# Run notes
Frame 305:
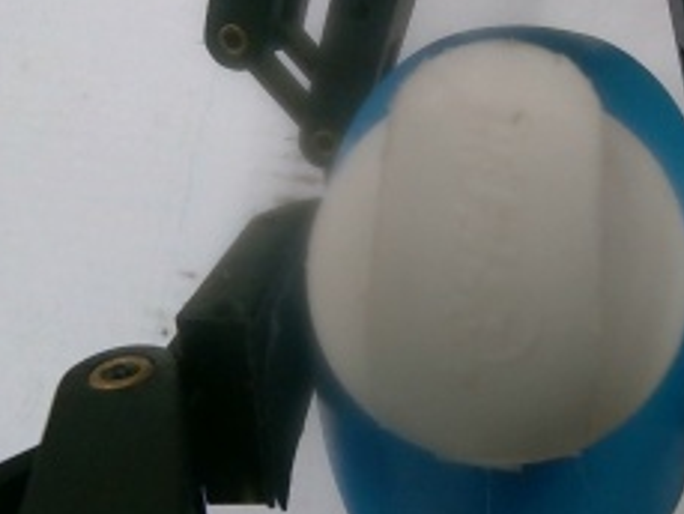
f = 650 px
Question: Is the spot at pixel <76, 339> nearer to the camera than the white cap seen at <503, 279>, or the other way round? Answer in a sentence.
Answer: In this photo, of the white cap seen at <503, 279> and the spot at pixel <76, 339>, the one closer to the camera is the white cap seen at <503, 279>.

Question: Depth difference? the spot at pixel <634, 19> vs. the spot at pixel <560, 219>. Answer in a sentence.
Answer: Taking the spot at pixel <560, 219> as the reference, the spot at pixel <634, 19> is farther away by 23.3 cm.

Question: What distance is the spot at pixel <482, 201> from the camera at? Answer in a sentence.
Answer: Seen from the camera, the spot at pixel <482, 201> lies at a depth of 6.9 cm.

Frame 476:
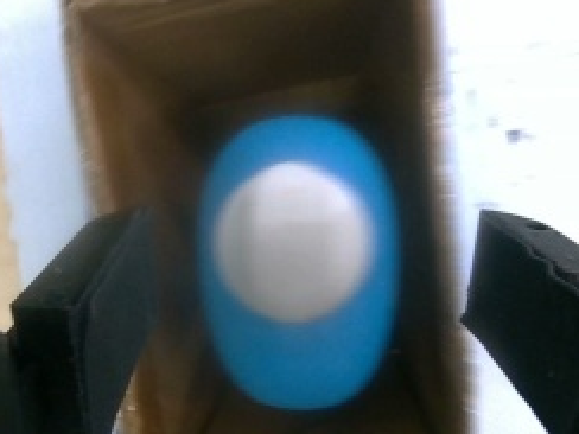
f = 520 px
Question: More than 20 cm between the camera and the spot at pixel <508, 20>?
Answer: Yep

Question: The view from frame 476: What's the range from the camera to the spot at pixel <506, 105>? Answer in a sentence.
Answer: The photo places the spot at pixel <506, 105> at a depth of 29.2 cm.

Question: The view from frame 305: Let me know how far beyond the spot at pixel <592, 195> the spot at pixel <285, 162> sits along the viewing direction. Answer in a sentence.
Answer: The distance from the camera to the spot at pixel <285, 162> exceeds that to the spot at pixel <592, 195> by 27.0 cm.

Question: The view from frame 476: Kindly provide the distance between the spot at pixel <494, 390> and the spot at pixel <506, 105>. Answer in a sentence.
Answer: The real-world distance between the spot at pixel <494, 390> and the spot at pixel <506, 105> is approximately 15.9 cm.

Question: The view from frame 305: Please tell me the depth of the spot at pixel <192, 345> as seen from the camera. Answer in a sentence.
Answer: The camera sees the spot at pixel <192, 345> at a depth of 7.6 cm.

